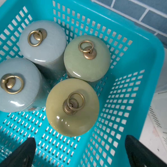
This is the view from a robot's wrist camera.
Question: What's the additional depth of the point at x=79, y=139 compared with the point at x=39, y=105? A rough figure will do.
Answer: Around 0.04 m, I think.

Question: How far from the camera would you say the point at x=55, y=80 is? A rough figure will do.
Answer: The depth is 0.23 m.

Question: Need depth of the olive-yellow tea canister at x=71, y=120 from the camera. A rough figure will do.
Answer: I'd estimate 0.13 m.

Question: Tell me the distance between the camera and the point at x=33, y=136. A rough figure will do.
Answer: Close to 0.20 m.

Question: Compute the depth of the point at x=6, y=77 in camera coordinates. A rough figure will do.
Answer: The camera is 0.12 m from the point at x=6, y=77.

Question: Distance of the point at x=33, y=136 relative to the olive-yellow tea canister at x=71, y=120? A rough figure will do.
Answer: That's roughly 0.13 m.

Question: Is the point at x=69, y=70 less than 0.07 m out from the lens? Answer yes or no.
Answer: no

